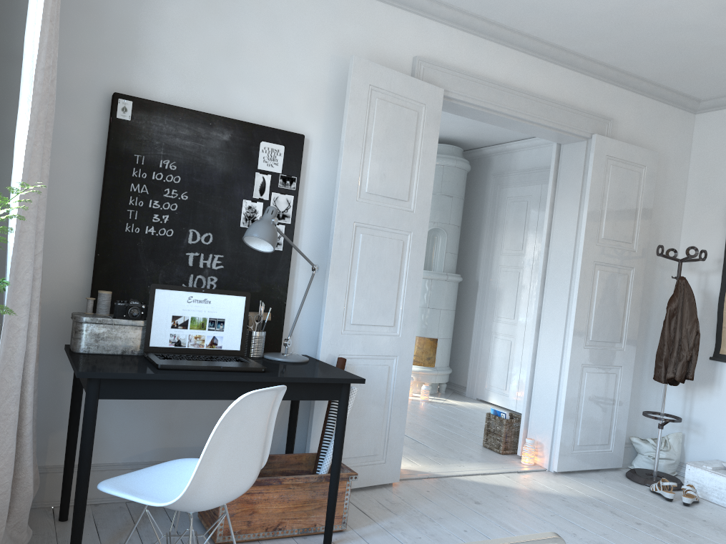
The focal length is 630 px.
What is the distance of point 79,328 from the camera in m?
2.59

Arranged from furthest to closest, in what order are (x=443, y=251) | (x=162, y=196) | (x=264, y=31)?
(x=443, y=251) → (x=264, y=31) → (x=162, y=196)

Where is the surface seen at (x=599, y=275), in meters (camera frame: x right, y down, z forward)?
(1.65, 0.03, 4.42)

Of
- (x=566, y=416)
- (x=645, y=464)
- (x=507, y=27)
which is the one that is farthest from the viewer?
(x=645, y=464)

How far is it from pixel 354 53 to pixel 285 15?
17.0 inches

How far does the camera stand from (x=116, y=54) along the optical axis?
9.66ft

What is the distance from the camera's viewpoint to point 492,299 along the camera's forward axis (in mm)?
6868

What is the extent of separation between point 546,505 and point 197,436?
2.03 metres

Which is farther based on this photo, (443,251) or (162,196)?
(443,251)

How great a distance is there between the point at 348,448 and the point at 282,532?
0.75m

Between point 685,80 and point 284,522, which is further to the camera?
point 685,80

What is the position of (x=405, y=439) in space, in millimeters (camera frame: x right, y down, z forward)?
(322, 1282, 4814)

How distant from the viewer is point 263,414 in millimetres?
2030

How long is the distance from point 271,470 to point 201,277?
101cm

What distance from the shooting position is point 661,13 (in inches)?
138

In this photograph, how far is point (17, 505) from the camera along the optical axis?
226 centimetres

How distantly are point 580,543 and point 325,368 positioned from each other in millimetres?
1565

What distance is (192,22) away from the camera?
122 inches

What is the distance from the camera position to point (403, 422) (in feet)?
12.2

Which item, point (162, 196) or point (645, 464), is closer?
point (162, 196)

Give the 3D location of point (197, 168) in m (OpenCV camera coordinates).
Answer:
(-0.81, -0.50, 3.09)

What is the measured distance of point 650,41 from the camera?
3878 millimetres

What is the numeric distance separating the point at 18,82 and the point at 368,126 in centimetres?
166
